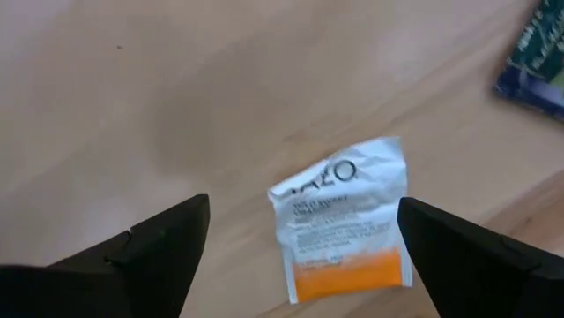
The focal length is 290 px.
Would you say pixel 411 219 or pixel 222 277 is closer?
pixel 411 219

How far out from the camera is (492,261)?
6.6 cm

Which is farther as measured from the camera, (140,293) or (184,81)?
(184,81)

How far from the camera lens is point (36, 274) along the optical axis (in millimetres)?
39

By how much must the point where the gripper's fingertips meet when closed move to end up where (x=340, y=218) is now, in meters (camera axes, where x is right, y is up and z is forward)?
(0.017, -0.008, 0.025)

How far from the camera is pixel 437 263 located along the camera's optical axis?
8.4 centimetres

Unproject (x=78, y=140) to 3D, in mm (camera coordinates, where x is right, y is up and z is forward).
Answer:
(-86, 9, 119)

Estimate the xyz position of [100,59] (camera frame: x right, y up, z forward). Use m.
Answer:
(-0.072, 0.040, 0.111)

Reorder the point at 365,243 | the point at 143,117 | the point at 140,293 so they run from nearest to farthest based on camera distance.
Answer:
the point at 140,293 < the point at 143,117 < the point at 365,243

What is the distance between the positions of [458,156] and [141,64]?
0.146 m

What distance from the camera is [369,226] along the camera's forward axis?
13.8 cm

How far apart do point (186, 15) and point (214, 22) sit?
1.1 centimetres

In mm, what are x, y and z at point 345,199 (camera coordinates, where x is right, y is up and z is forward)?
(29, -17, 132)

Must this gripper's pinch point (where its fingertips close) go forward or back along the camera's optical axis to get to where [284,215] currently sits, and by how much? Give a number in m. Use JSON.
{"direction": "forward", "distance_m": 0.023}

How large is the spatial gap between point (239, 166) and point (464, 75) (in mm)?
107

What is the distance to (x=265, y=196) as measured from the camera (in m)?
0.132

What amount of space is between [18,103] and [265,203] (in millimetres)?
109

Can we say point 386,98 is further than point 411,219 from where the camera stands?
Yes

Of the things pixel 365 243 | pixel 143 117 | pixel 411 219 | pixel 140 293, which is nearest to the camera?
pixel 140 293

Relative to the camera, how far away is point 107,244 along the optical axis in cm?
6.6

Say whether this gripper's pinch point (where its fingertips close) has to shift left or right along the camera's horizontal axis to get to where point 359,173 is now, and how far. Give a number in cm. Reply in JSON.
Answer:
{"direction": "right", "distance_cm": 2.5}

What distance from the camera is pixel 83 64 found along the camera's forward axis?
0.365ft

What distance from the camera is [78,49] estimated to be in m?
0.110

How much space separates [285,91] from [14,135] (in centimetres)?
11.3

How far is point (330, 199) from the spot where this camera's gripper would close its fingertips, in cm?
2.5

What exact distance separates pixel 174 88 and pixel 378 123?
89 millimetres

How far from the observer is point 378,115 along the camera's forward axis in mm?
126
